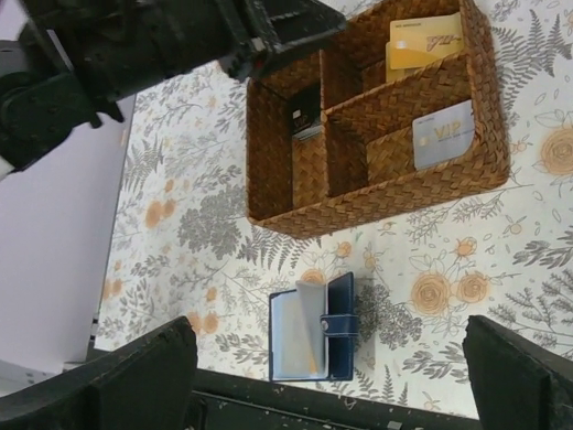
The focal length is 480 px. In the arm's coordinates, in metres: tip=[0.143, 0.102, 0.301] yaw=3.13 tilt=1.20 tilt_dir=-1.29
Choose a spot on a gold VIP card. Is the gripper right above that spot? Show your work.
Gold VIP card: pixel (426, 38)
Spot straight below the gripper: (555, 356)
Offset right in the image: about -0.074 m
Offset up in the image: about 0.303 m
Image right, in the arm's axes = (cos(yaw), sin(yaw)) = (cos(3.13), sin(3.13)) = (-1.000, 0.012)
Image up, in the arm's axes = (-sin(yaw), cos(yaw)) = (-0.012, -1.000)
Move = offset right * image right + offset up * image up = -0.074 * (-1.000, 0.012) + 0.303 * (-0.012, -1.000) = (0.070, -0.304) m
New position = tip + move = (0.143, 0.102) + (0.070, -0.304) = (0.213, -0.202) m
Length of the move = sqrt(0.070^2 + (-0.304)^2) = 0.312 m
Lined up (within 0.02 m)? 0.312 >= 0.02, so no
